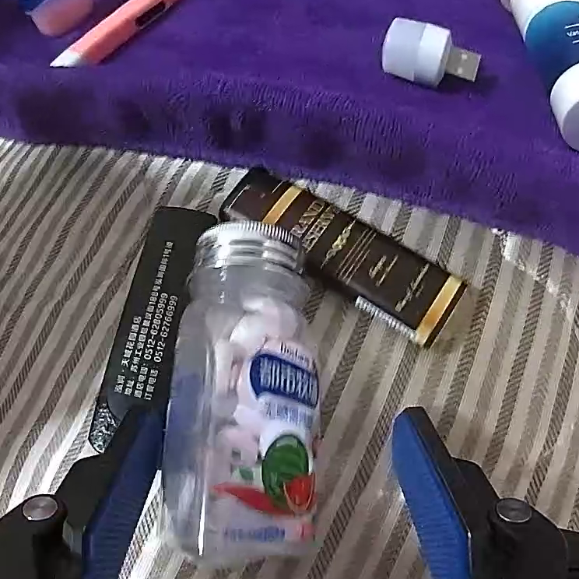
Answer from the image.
- How wide is the bottle, for grasping purposes?
- approx. 0.034 m
- Work out how far the bottle is from the camera's viewpoint.
- approx. 0.096 m
